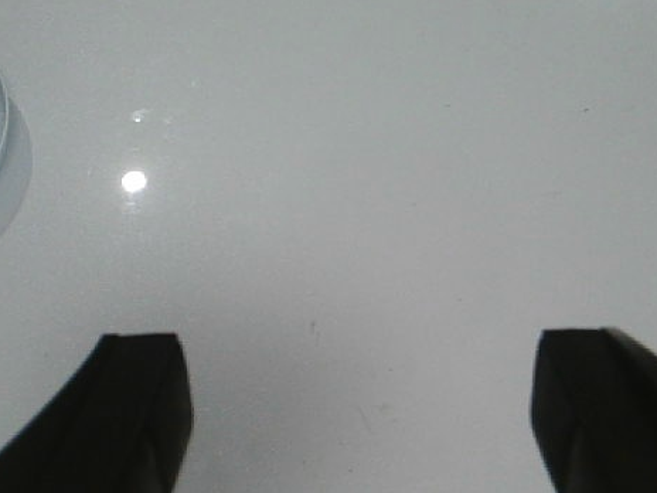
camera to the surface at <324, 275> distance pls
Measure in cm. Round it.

43 centimetres.

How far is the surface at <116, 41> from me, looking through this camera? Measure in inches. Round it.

20 inches.

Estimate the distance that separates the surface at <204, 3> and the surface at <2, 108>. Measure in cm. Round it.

16 centimetres.

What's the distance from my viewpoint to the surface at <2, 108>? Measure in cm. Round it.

47 centimetres.

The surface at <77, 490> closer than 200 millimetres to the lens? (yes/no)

Yes.

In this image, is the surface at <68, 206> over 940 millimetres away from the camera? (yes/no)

No.

